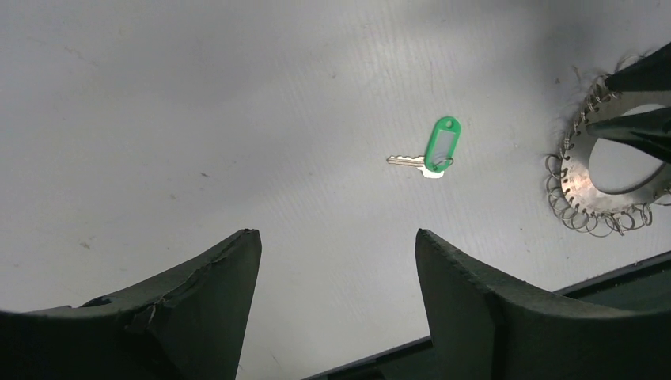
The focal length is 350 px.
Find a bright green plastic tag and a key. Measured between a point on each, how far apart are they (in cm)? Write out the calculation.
Bright green plastic tag: pixel (439, 154), depth ≈ 30.0 cm
Key: pixel (397, 160), depth ≈ 30.1 cm
Offset across the image ≈ 3.7 cm
Depth offset = 30.1 - 30.0 = 0.1 cm
Total distance = √(offset across the image² + depth offset²) = √(3.7² + 0.1²) = 3.7 cm
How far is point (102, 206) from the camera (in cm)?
30.1
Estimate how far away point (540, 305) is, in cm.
6.7
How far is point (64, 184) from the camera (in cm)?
29.0
